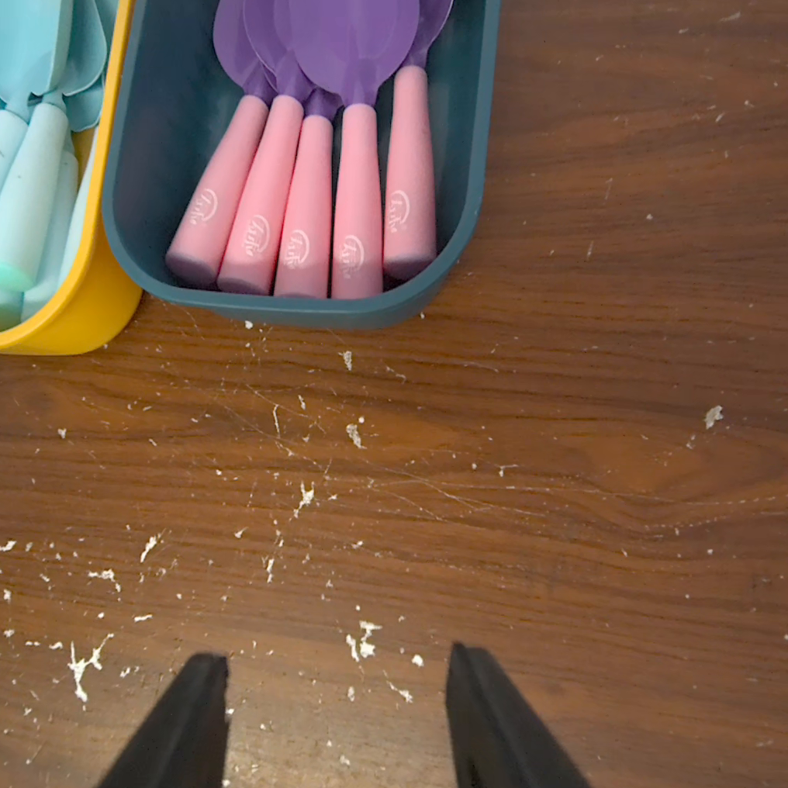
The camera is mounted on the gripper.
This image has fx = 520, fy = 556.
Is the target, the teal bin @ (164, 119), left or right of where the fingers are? Left.
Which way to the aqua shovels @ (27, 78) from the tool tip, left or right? Left.
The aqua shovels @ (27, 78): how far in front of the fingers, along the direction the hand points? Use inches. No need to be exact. 11 inches.
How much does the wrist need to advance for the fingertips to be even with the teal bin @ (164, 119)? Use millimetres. 231 millimetres.
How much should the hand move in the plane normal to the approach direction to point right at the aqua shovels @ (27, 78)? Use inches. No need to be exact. 7 inches to the left, 4 inches up.
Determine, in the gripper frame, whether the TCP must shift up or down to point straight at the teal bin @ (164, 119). Up.
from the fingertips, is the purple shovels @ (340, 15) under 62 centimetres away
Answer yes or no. Yes.
